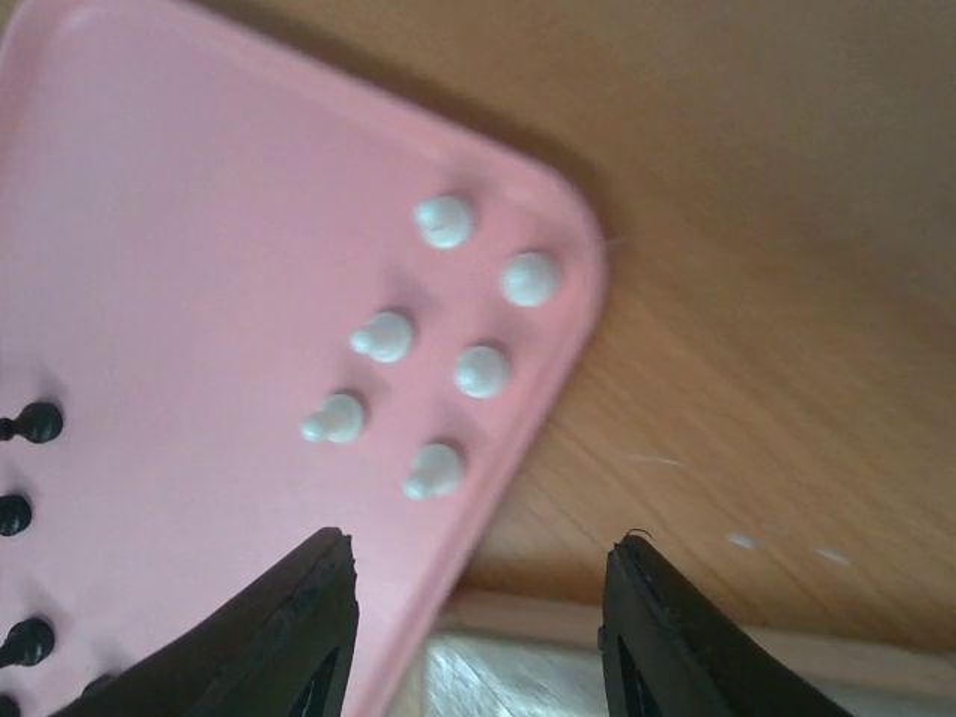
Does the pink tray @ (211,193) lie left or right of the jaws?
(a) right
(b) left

b

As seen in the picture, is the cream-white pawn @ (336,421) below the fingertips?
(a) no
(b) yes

a

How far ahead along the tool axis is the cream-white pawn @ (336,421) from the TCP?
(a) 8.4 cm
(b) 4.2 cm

a

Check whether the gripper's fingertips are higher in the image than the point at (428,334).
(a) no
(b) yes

a

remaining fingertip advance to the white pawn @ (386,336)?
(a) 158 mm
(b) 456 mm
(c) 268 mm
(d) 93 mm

d

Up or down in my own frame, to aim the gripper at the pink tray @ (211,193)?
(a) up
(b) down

a

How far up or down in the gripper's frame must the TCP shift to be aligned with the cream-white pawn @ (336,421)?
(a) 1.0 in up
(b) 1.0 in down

b

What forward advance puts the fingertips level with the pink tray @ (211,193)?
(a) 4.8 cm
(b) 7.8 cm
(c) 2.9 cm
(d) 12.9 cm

d

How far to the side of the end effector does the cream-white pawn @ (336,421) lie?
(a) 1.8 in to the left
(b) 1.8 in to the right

a

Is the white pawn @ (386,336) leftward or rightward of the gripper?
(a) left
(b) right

a

